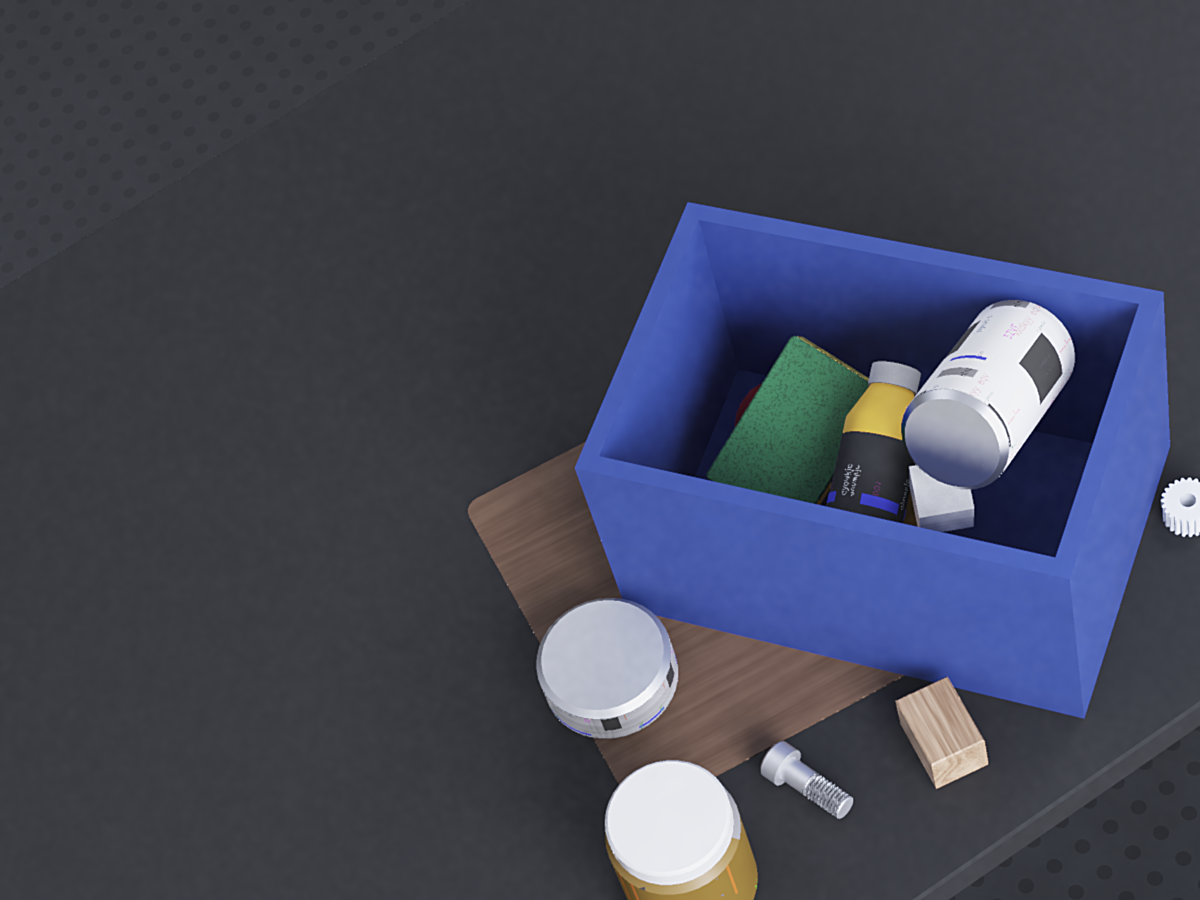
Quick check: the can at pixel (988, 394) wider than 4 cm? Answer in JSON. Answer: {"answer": true}
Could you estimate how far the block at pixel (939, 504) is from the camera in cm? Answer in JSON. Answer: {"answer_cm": 171}
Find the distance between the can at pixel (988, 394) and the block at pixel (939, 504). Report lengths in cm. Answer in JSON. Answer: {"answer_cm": 8}
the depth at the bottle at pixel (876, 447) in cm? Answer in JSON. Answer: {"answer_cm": 174}
